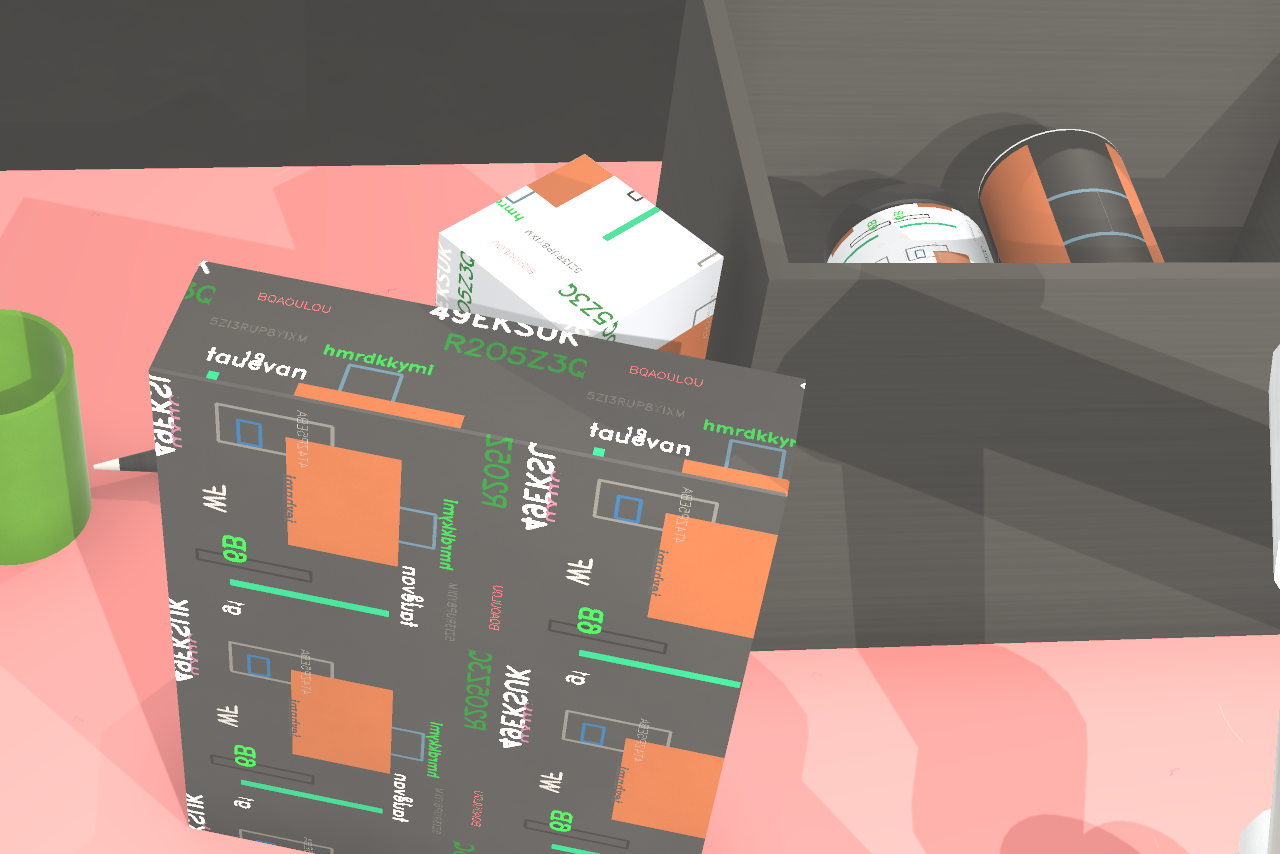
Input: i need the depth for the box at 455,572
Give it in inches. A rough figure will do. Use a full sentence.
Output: The range from the camera to the box at 455,572 is 27 in.
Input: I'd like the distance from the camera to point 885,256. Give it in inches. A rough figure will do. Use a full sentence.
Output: Seen from the camera, point 885,256 lies at a depth of 35 in.
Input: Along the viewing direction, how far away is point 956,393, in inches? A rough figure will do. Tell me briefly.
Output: The distance from the camera to point 956,393 is 32 in.
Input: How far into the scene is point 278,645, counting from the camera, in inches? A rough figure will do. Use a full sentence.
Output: As far as I can tell, point 278,645 is 28 in from the camera.
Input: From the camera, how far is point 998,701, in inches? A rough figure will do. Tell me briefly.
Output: Point 998,701 lies at roughly 36 in from the camera.
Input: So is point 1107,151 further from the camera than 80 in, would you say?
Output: no
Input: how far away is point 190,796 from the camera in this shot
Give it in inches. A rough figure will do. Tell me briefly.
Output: Point 190,796 appears at a camera distance of 32 in.
